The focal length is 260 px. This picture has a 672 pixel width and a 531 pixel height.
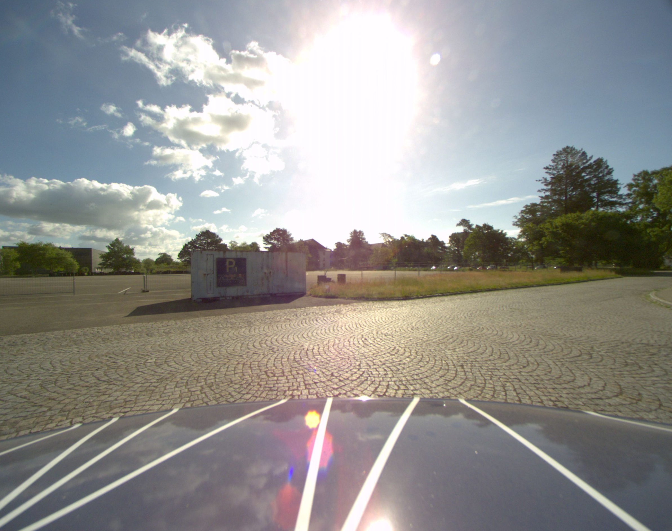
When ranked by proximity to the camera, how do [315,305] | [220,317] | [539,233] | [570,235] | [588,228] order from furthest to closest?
[539,233], [570,235], [588,228], [315,305], [220,317]

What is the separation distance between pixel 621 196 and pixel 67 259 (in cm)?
14605

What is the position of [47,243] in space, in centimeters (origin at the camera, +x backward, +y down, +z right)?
(-7510, -654, -8698)

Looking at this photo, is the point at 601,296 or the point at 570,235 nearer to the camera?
the point at 601,296

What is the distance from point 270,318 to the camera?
356 inches

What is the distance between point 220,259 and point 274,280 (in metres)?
3.04

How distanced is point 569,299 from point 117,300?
24.4 meters

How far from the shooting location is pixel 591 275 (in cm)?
3148

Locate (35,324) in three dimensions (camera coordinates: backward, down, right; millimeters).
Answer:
(-8204, 1945, -9943)

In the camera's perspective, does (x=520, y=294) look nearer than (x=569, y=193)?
Yes

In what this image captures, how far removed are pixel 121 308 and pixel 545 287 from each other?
96.5 ft

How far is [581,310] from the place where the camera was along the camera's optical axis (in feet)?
33.7

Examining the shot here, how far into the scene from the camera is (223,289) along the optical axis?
12.9m

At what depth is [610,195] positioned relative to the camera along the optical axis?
196 feet

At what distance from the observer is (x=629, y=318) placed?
29.3ft

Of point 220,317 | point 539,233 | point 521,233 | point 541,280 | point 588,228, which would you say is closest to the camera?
point 220,317

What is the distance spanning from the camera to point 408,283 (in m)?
19.3

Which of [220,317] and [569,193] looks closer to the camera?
[220,317]

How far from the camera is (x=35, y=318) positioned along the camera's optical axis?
30.1ft

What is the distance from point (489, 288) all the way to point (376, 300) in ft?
33.9

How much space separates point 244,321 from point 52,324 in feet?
20.3

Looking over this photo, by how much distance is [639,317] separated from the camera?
9.00 meters

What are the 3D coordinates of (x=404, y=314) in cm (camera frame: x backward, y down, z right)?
(-950, 183, 252)
